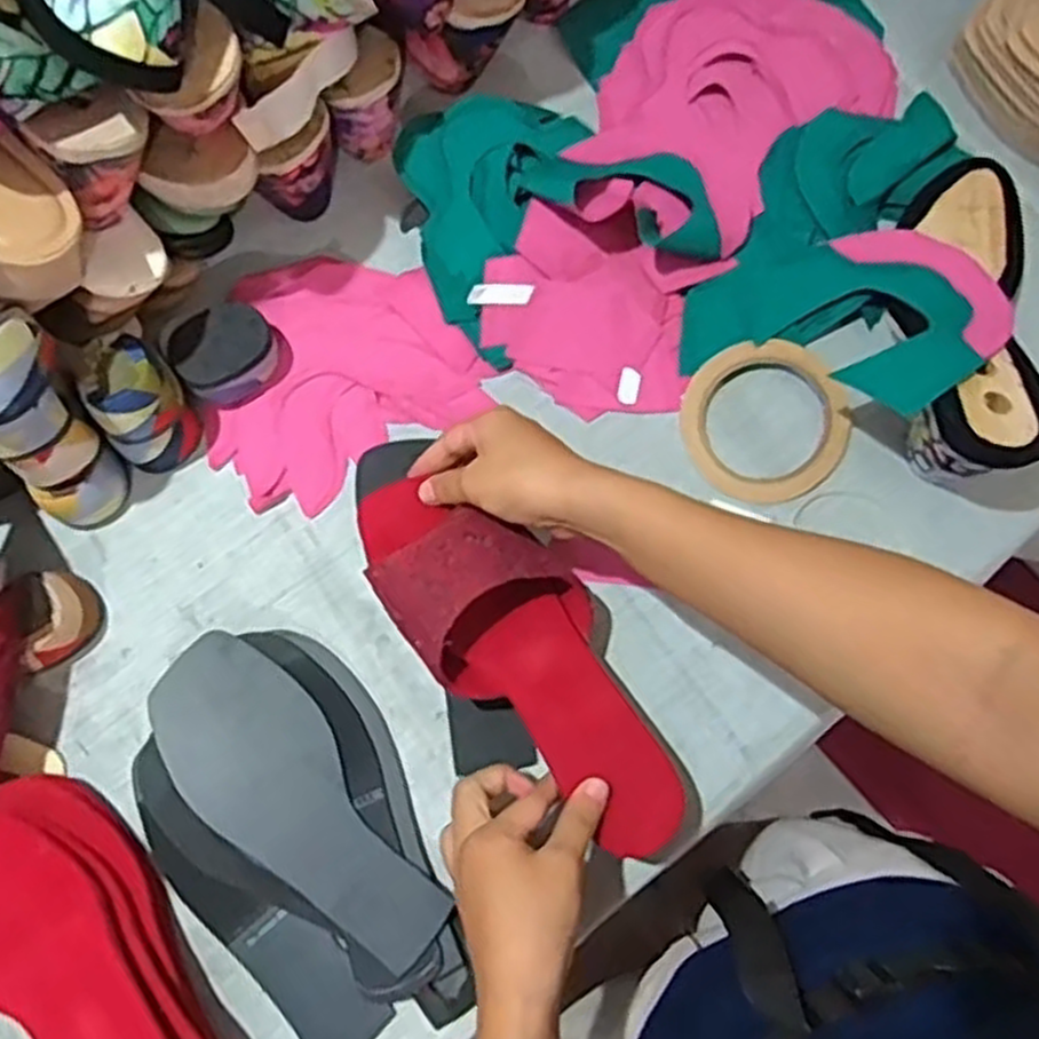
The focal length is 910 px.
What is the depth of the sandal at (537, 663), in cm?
49.8
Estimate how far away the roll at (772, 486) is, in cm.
56.8
